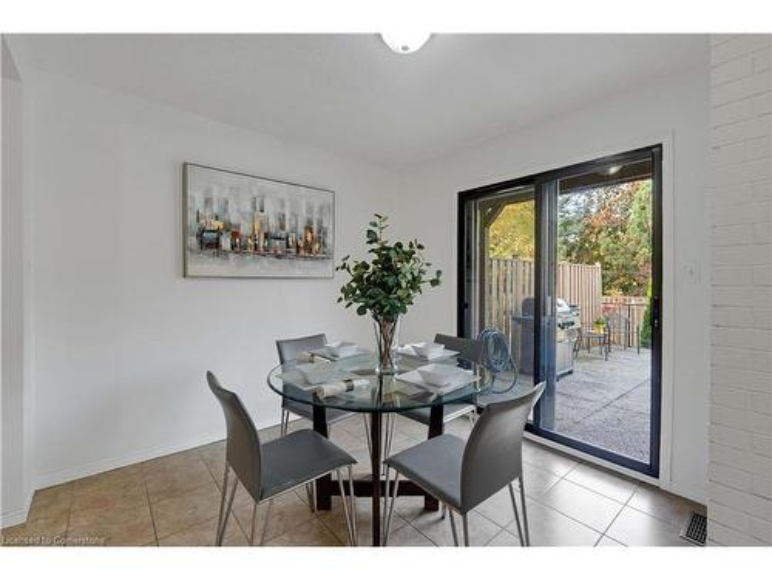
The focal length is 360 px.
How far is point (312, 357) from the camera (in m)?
2.114
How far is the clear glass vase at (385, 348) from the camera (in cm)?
189.9
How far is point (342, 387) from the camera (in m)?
1.582
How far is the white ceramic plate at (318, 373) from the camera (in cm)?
187.0
